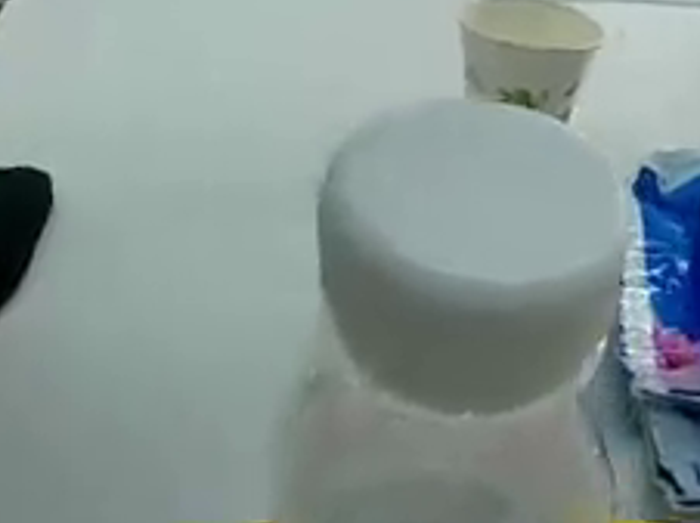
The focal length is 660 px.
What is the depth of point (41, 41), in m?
0.444
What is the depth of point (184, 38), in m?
0.449
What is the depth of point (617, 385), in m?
0.256
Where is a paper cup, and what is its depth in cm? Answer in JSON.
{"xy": [528, 47], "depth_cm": 29.5}
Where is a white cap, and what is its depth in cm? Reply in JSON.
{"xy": [472, 224], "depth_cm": 5.8}
